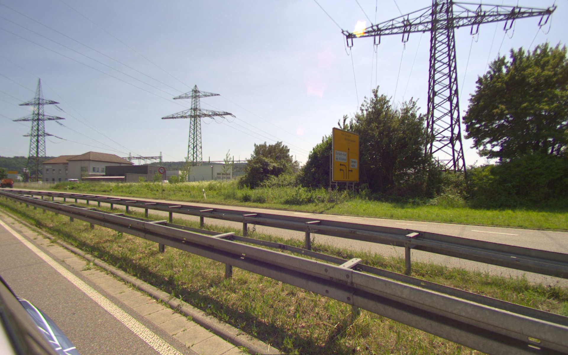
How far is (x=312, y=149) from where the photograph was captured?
30940 millimetres

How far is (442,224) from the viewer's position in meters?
13.0

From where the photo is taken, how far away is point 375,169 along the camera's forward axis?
87.6 feet

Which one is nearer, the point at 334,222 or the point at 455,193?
the point at 334,222

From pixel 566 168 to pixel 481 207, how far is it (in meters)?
5.15

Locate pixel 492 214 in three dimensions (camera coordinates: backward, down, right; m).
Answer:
(-15.72, 1.97, 11.32)

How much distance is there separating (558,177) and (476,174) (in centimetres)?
404

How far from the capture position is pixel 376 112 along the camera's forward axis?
25.3 m

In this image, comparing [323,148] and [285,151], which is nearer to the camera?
[323,148]

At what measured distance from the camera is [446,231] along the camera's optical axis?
1087 cm

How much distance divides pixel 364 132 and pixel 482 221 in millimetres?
12922

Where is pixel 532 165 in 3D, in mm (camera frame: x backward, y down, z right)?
(-17875, -650, 15296)

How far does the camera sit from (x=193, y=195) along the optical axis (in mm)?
29649

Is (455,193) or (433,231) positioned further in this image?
(455,193)

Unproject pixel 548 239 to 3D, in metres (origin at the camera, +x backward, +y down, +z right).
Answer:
(-9.30, 1.94, 8.47)

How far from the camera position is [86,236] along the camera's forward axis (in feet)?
23.8

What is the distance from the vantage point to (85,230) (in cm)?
800

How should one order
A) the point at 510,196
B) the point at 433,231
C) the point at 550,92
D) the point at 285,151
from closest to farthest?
the point at 433,231, the point at 510,196, the point at 550,92, the point at 285,151

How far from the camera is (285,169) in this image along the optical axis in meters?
35.5

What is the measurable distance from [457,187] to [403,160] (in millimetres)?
6471

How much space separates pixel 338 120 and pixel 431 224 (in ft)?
49.6

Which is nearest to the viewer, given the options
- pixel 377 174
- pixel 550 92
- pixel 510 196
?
pixel 510 196

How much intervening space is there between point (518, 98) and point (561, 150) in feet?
23.7
